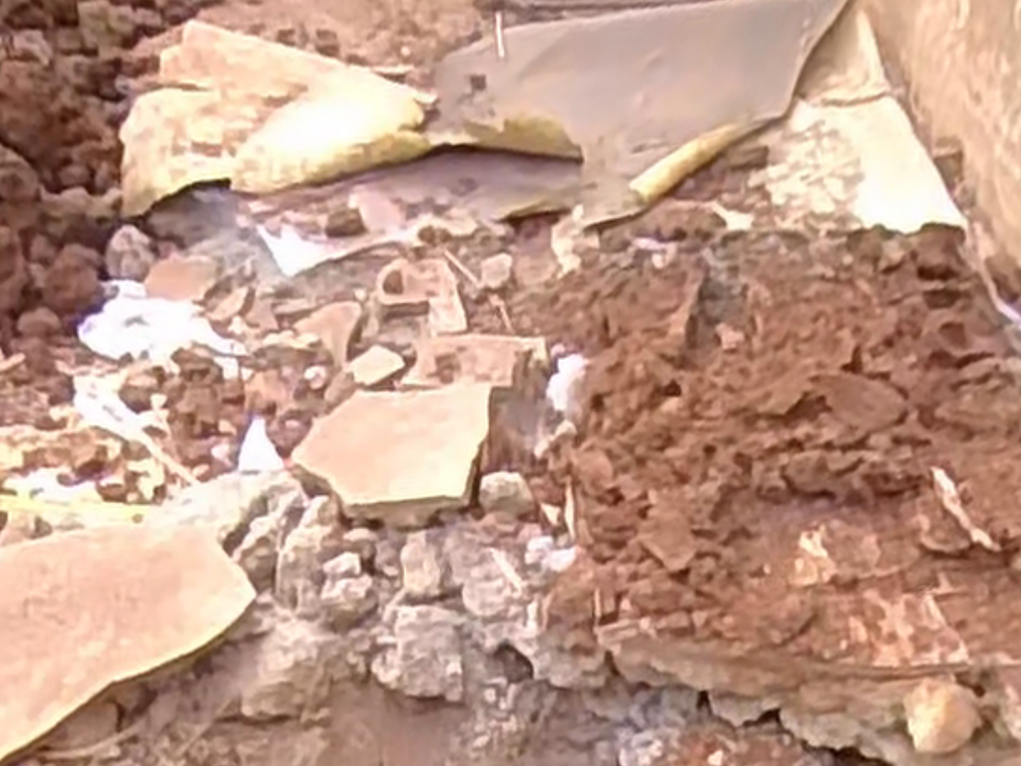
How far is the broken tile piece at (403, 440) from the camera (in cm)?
47.5
